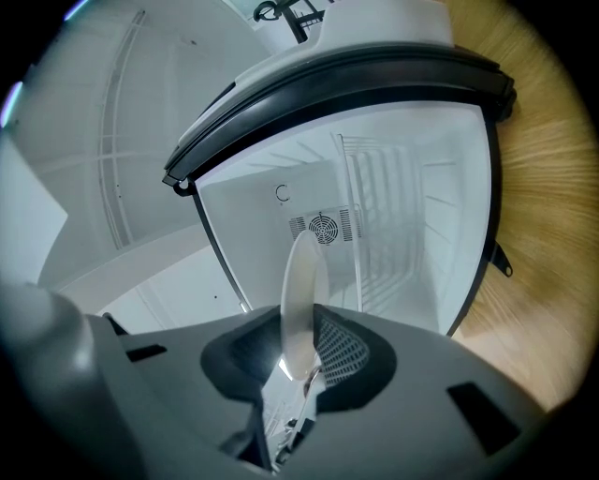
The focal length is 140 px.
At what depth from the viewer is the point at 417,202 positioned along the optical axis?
0.871 ft

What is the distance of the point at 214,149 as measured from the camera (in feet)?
0.444

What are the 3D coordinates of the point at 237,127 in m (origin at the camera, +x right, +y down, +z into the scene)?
(-0.063, -0.113, 0.113)

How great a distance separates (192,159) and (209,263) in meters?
2.738

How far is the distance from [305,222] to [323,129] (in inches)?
10.47

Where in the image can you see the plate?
(301, 282)

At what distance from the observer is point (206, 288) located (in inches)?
86.73

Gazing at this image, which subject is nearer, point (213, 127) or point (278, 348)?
point (278, 348)

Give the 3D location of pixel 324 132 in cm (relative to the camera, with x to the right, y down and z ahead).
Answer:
(2.7, -12.1, 13.7)

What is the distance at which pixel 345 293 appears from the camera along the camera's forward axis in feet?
1.188

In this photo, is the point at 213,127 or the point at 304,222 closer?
the point at 213,127

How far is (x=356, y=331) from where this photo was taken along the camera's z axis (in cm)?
6.3

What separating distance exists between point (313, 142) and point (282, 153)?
0.045 metres

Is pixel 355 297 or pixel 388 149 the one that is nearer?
pixel 388 149

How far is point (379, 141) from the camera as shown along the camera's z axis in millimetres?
183

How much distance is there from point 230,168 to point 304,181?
0.201 m

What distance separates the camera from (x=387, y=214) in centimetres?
30.9

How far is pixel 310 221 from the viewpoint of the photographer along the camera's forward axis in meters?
0.379
